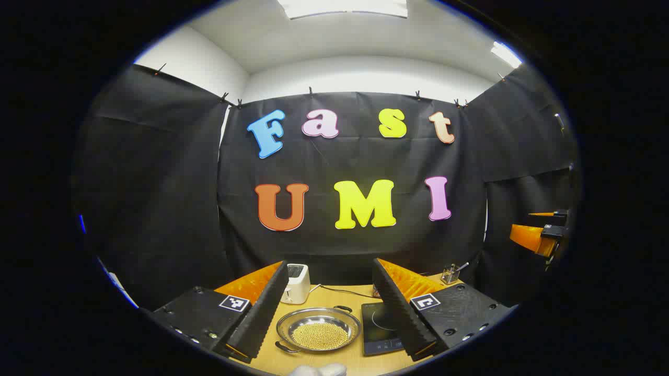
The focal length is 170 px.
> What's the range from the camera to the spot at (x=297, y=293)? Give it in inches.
19.3 in, roughly.
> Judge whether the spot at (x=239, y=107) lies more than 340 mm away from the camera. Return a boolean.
True
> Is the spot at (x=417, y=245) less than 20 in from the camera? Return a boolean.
False
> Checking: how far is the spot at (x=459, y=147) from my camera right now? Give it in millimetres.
The camera is 732 mm from the spot at (x=459, y=147).
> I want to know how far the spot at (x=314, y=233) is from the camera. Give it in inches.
Close to 29.4 in.
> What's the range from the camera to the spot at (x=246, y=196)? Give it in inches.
I'd estimate 30.4 in.
